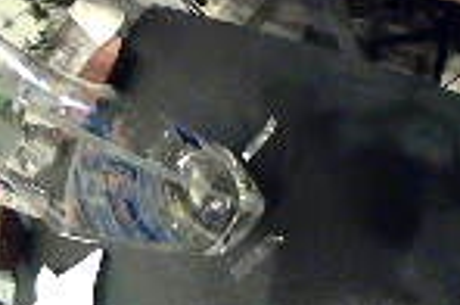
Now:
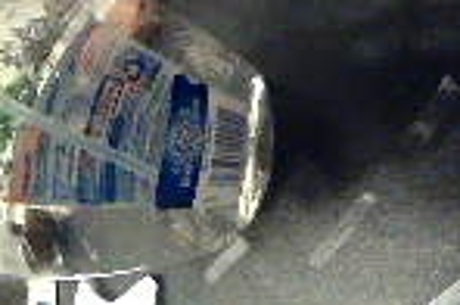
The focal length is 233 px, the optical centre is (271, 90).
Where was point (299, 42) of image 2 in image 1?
[209, 94]
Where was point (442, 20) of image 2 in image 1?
[283, 83]
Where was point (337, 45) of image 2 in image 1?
[226, 97]
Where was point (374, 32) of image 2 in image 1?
[246, 90]
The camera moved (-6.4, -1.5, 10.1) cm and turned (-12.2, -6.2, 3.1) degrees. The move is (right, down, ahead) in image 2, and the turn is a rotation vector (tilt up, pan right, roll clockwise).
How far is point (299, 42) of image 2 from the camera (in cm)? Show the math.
Same point in image 1: (209, 94)
Lens distortion: small
Corrected for the turn = (209, 94) rotated by (12.2, 6.2, -3.1) degrees = (234, 47)
Disparity in x = 234 - 299 = -65 px
Pixels from centre = 234 - 271 = -37 px
Depth = (focal length × move right - pixels from centre × move ahead) / disparity = (233 × (-6.4) - (-37) × 10.1) / (-65) = (-1491.2 - (-373.7)) / (-65) = -1117.5 / (-65) = 17.2 cm
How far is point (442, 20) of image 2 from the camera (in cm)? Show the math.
Same point in image 1: (283, 83)
Lens distortion: too large to triangulate
Depth ≈ 11.1 cm
